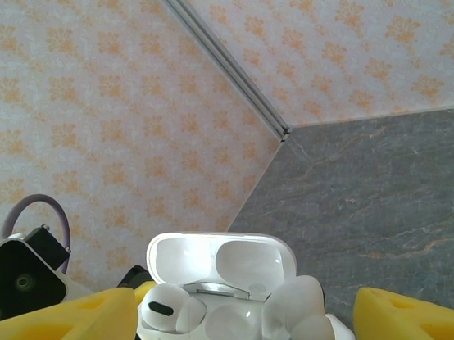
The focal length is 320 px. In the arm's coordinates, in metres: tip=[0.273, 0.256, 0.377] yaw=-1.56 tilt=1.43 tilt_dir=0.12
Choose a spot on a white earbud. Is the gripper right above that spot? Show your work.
White earbud: pixel (169, 309)
Going straight down, the gripper lands: below the image
Error right in the image: about -0.032 m
Error up in the image: about 0.008 m
Image right, in the arm's axes = (cos(yaw), sin(yaw)) = (cos(-1.56), sin(-1.56)) = (0.011, -1.000)
Image up, in the arm's axes = (-sin(yaw), cos(yaw)) = (1.000, 0.011)
Move = error right * image right + error up * image up = -0.032 * (0.011, -1.000) + 0.008 * (1.000, 0.011) = (0.008, 0.032) m
Goal = tip + move = (0.273, 0.256) + (0.008, 0.032) = (0.281, 0.288) m
Length of the move = sqrt(0.008^2 + 0.032^2) = 0.033 m
Lined up (within 0.02 m)? 0.033 >= 0.02, so no
